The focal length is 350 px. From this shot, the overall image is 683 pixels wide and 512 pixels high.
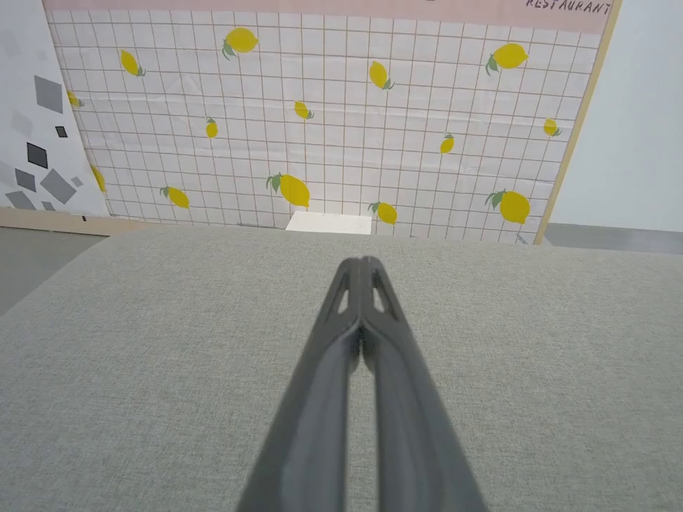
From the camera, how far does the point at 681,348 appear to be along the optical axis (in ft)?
0.921

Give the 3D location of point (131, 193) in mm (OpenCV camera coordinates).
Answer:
(-615, -184, 1011)

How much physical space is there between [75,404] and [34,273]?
101.6cm

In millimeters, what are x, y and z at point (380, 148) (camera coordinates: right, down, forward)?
(98, -274, 867)

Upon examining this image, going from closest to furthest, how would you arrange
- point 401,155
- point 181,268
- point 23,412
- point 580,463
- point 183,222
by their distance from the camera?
point 580,463 < point 23,412 < point 181,268 < point 401,155 < point 183,222

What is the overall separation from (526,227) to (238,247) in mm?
822

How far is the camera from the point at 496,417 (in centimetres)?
22.9

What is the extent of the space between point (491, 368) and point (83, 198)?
1212 mm

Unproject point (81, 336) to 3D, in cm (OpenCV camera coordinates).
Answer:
(-22.2, 6.9, 29.5)

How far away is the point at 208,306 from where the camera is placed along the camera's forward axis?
0.321m

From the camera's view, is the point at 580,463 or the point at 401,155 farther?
the point at 401,155

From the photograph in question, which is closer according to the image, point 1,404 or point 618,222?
point 1,404

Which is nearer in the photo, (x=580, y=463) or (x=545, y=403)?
(x=580, y=463)

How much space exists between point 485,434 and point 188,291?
28.2 cm

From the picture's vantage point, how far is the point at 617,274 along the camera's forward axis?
381 mm

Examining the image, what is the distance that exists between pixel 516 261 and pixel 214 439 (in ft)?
1.169

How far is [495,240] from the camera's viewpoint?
956mm

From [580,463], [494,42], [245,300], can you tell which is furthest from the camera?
[494,42]

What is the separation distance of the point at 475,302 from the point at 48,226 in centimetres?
134.8

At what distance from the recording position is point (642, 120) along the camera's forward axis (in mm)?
930

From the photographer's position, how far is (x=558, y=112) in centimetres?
77.8

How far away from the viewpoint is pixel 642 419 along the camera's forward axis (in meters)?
0.227

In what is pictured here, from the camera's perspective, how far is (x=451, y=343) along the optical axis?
0.929 feet
